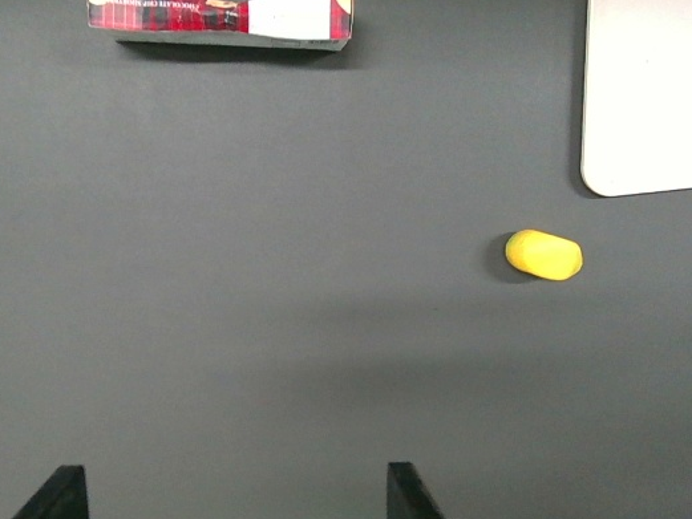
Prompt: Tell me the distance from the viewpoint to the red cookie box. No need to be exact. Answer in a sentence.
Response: The distance between the lens and the red cookie box is 0.45 m.

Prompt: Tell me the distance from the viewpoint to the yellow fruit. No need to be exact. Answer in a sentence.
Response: The distance between the lens and the yellow fruit is 0.53 m.

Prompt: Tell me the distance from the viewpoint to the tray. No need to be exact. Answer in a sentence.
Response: The distance between the lens and the tray is 0.54 m.

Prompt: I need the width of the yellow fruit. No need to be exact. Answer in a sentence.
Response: Measured across, the yellow fruit comes to 0.05 m.

